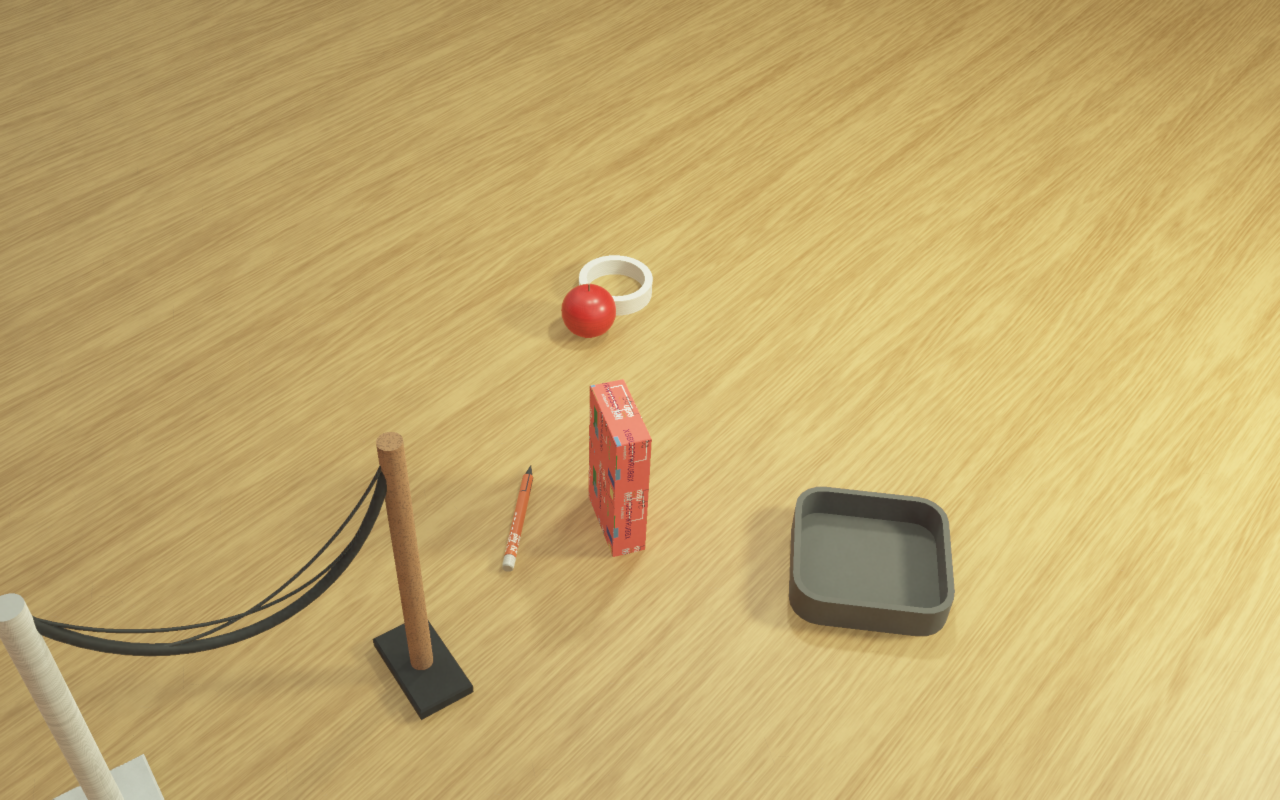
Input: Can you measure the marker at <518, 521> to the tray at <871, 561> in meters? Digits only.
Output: 0.38
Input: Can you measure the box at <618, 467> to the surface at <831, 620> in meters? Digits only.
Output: 0.27
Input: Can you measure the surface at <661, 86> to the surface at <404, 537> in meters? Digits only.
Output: 1.17
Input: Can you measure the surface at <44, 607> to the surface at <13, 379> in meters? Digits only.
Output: 0.36
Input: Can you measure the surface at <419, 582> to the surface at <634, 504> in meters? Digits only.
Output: 0.26
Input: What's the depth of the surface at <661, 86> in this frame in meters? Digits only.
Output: 2.02
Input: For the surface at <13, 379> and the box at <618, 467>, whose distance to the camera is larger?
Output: surface at <13, 379>
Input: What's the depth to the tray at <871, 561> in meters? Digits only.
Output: 1.32
